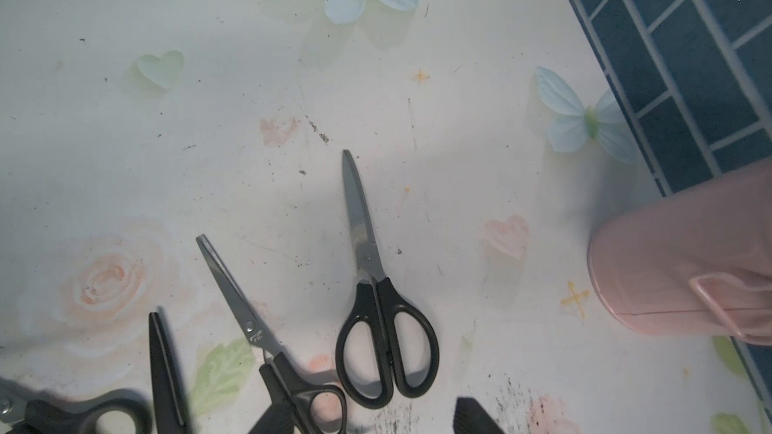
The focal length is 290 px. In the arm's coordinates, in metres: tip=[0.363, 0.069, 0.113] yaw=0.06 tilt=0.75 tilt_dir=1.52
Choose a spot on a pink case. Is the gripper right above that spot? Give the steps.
Pink case: at (684, 260)
Where the gripper would land: (349, 371)
Error right in the image ≈ 0.192 m
Error up in the image ≈ 0.062 m
Image right, in the arm's axes = (cos(yaw), sin(yaw)) = (cos(0.06), sin(0.06)) = (0.998, 0.060)
Image up, in the arm's axes = (-sin(yaw), cos(yaw)) = (-0.060, 0.998)
Move = error right × image right + error up × image up = 0.192 × (0.998, 0.060) + 0.062 × (-0.060, 0.998) = (0.188, 0.073) m
Goal = tip + move = (0.363, 0.069) + (0.188, 0.073) = (0.551, 0.142) m
Distance to move = √(0.188² + 0.073²) = 0.202 m
Lined up (within 0.02 m)? 0.202 ≥ 0.02, so no
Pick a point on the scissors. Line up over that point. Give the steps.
Scissors: at (377, 294)
Where the gripper would land: (349, 371)
Error right in the image ≈ 0.018 m
Error up in the image ≈ 0.046 m
Image right, in the arm's axes = (cos(yaw), sin(yaw)) = (cos(0.06), sin(0.06)) = (0.998, 0.060)
Image up, in the arm's axes = (-sin(yaw), cos(yaw)) = (-0.060, 0.998)
Move = error right × image right + error up × image up = 0.018 × (0.998, 0.060) + 0.046 × (-0.060, 0.998) = (0.015, 0.047) m
Goal = tip + move = (0.363, 0.069) + (0.015, 0.047) = (0.378, 0.116) m
Distance to move = √(0.015² + 0.047²) = 0.049 m
Lined up before the move (within 0.02 m)? 0.049 ≥ 0.02, so no
